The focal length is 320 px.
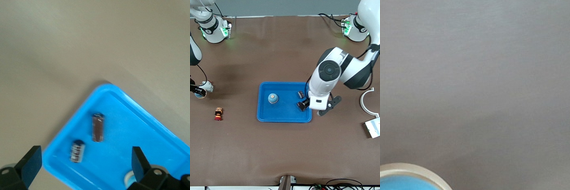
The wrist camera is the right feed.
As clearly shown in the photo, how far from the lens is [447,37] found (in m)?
0.236

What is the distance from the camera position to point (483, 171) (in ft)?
0.821

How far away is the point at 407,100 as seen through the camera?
23.5 cm

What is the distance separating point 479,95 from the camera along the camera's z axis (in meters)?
0.244

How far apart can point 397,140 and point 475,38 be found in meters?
0.098

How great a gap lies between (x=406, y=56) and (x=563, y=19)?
0.392 ft

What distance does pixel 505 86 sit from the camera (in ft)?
0.810

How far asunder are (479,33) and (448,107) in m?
0.059

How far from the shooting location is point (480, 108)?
0.245m

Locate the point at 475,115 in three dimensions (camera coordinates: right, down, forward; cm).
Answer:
(0.0, 1.6, 24.5)

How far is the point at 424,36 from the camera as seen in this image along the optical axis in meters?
0.233

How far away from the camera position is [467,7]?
236mm

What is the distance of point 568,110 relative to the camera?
10.10 inches

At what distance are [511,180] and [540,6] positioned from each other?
0.134 metres

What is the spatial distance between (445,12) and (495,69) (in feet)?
0.184

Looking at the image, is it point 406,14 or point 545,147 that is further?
point 545,147

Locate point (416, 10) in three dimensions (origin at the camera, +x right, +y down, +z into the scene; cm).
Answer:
(-4.3, -6.2, 23.0)

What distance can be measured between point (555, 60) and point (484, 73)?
2.13 inches

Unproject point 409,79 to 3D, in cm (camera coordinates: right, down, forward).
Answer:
(-4.9, -1.2, 23.4)
